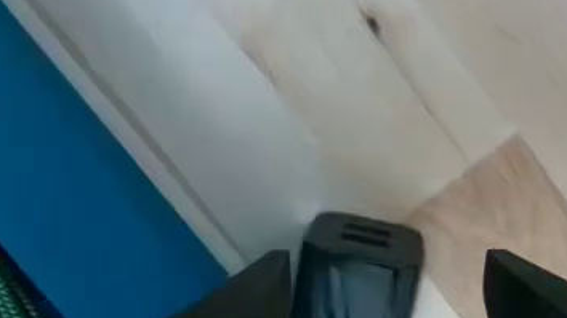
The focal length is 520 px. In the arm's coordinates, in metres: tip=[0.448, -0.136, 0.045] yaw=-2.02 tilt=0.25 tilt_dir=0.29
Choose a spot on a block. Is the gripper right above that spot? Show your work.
Block: at (354, 302)
Going straight down, the gripper lands at: (401, 245)
Error right in the picture ≈ -0.010 m
Error up in the picture ≈ -0.013 m
Picture right, in the arm's axes = (cos(yaw), sin(yaw)) = (cos(-2.02), sin(-2.02)) = (-0.434, -0.901)
Picture up, in the arm's axes = (-sin(yaw), cos(yaw)) = (0.901, -0.434)
Move = error right × picture right + error up × picture up = -0.010 × (-0.434, -0.901) + (-0.013) × (0.901, -0.434) = (-0.007, 0.015) m
Target = tip + move = (0.448, -0.136) + (-0.007, 0.015) = (0.441, -0.121) m
Length of the move = √((-0.007)² + 0.015²) = 0.017 m
Lined up (within 0.02 m)? 0.017 < 0.02, so yes
